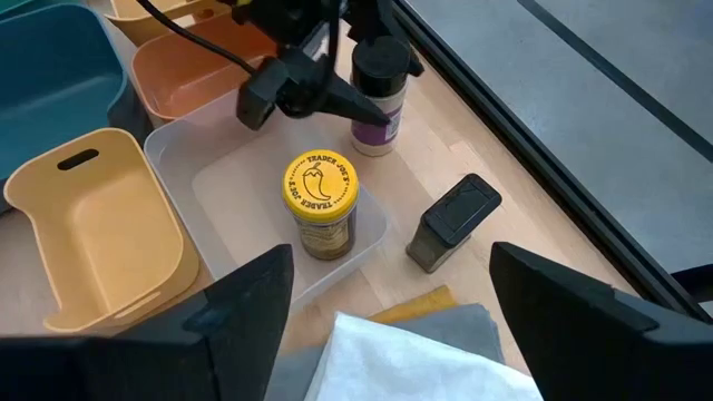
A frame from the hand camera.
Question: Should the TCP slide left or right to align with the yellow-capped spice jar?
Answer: Left.

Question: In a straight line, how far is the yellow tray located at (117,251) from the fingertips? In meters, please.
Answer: About 0.310 metres.

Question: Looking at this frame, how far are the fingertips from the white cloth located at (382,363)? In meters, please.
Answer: About 0.186 metres.

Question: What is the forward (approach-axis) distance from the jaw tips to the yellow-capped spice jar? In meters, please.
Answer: About 0.124 metres.

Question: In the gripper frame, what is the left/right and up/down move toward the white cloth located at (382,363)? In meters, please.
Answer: Right 0.009 metres, down 0.149 metres.

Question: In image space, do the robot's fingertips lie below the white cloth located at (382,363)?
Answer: No.

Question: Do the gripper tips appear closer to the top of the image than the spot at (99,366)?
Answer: Yes.

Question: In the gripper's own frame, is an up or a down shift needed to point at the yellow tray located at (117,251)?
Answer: Down.

